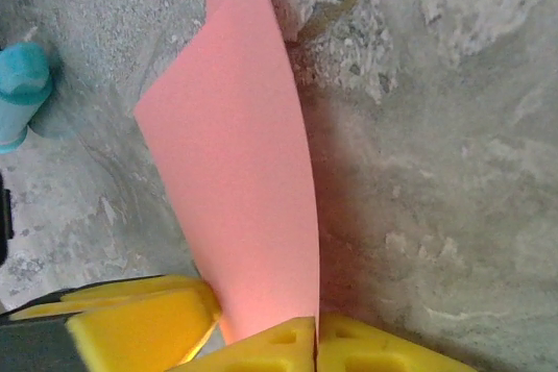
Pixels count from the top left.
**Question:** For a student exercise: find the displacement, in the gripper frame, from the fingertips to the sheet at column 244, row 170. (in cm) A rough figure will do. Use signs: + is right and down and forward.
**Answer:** (-2, -3, +3)

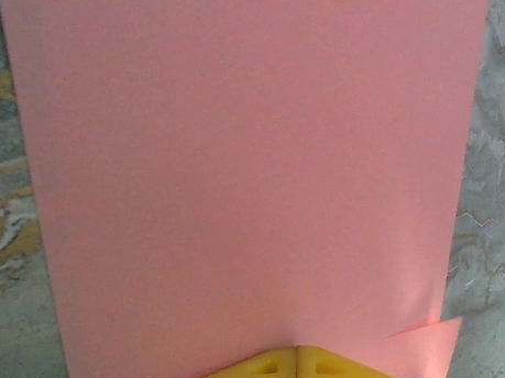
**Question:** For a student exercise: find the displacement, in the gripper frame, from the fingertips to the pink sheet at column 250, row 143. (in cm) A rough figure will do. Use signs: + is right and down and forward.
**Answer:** (-1, -5, +1)

